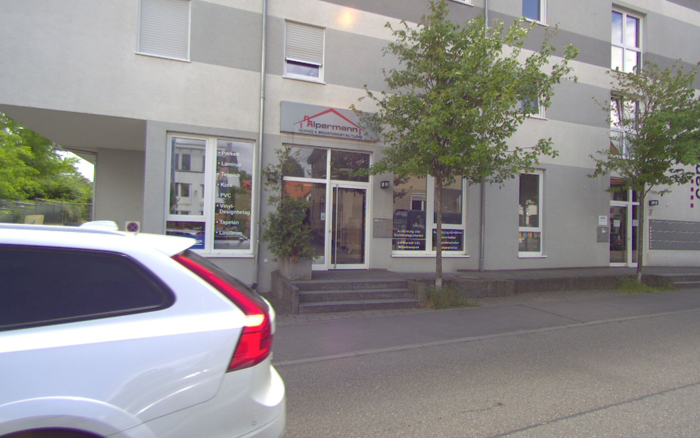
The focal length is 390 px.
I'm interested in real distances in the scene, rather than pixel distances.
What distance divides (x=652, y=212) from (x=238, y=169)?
47.0 feet

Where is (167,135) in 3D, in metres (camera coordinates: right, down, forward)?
(-4.00, -1.76, 8.73)

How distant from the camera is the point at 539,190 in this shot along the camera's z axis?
489 inches

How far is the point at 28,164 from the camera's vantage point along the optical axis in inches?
1085

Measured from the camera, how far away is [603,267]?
12075mm

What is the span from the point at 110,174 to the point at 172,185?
4.09m

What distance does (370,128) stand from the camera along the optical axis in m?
8.40

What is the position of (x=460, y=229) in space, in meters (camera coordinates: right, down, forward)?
(3.21, 0.30, 11.41)

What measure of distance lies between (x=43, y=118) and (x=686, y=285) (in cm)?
1706

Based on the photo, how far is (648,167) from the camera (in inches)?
414

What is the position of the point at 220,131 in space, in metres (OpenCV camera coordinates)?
(-2.92, -1.90, 8.97)

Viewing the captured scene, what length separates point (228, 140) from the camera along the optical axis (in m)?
9.39

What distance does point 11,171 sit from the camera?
24.5m

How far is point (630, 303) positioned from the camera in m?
8.49

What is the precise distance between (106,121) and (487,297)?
9351mm

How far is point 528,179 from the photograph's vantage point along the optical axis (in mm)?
13563

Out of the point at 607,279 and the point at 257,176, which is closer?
the point at 257,176

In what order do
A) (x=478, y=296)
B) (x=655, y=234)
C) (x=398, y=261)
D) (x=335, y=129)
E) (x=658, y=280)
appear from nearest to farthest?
(x=478, y=296) → (x=335, y=129) → (x=398, y=261) → (x=658, y=280) → (x=655, y=234)

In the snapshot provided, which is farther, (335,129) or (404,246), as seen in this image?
(404,246)

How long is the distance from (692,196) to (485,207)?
31.8 ft

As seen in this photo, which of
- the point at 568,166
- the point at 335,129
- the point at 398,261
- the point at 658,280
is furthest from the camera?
the point at 568,166

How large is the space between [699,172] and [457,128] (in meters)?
13.4

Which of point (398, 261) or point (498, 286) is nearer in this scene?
point (498, 286)
